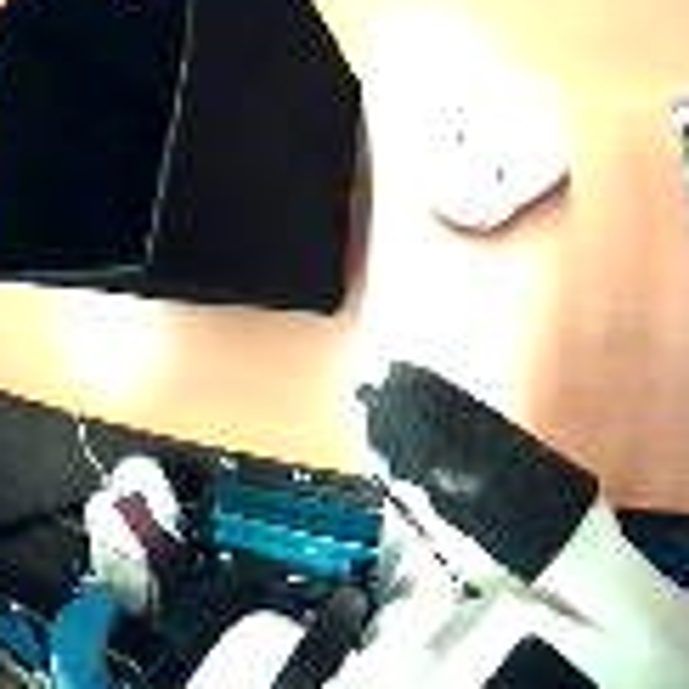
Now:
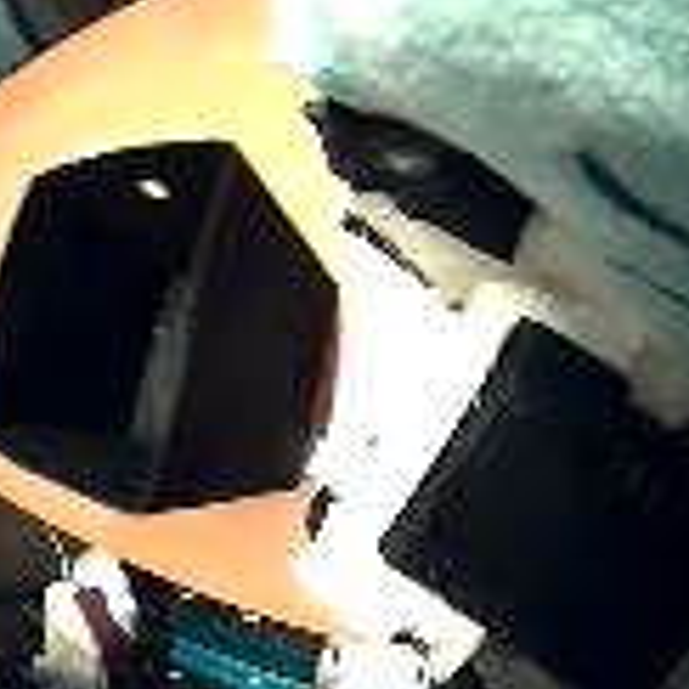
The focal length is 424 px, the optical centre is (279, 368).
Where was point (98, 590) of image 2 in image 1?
[139, 493]
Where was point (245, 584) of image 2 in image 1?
[291, 435]
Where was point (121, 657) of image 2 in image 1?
[168, 560]
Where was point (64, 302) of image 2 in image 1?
[50, 134]
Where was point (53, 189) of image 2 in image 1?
[22, 21]
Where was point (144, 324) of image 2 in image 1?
[144, 164]
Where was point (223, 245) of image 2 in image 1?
out of view
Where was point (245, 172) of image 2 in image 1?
out of view
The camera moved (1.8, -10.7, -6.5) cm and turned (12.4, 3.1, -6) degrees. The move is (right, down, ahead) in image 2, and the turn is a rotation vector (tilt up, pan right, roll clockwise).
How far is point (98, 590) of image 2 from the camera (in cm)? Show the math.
Match in image 1: (139, 493)
Lens distortion: too large to triangulate
Depth by eye ~ 113.0 cm
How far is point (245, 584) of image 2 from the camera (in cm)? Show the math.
Match in image 1: (291, 435)
Lens distortion: too large to triangulate
Depth by eye ~ 51.5 cm
